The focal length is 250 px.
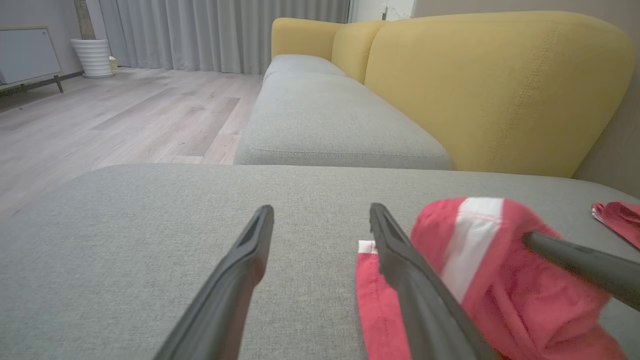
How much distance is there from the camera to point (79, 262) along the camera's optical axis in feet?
0.70

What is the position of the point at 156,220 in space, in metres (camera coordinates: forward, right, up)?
(0.269, -0.182, -0.034)

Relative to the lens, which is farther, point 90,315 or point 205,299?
point 90,315

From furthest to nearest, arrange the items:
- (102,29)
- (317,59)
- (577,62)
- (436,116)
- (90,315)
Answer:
(102,29) > (317,59) > (436,116) > (577,62) > (90,315)

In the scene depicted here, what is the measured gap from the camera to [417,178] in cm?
41.0

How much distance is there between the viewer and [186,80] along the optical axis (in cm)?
267.9

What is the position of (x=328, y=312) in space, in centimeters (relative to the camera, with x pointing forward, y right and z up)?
(19.3, 0.7, -9.7)

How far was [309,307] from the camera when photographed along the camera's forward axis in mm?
195

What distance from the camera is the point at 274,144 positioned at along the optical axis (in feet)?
1.86

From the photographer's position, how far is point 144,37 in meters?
3.03

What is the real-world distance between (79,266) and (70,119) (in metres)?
1.93

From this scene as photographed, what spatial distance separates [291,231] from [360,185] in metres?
0.15

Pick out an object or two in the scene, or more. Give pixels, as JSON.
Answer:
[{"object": "shorts", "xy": [500, 279]}]

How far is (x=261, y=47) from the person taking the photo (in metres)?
3.27

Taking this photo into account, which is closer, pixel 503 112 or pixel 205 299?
pixel 205 299

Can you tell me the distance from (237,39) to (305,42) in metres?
1.27

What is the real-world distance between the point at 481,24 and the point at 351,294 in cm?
80.1

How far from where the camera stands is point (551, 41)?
469 millimetres
